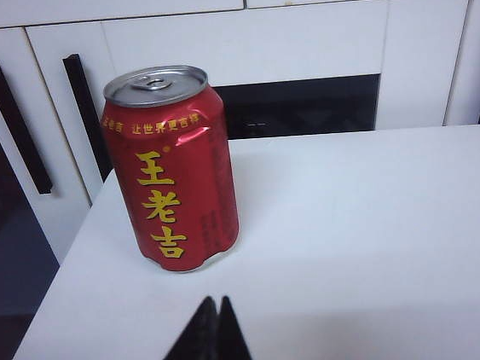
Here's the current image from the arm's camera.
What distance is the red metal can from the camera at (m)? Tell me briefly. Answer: Close to 0.196 m.
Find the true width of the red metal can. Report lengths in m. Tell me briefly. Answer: roughly 0.062 m
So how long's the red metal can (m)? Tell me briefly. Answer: About 0.119 m, I think.
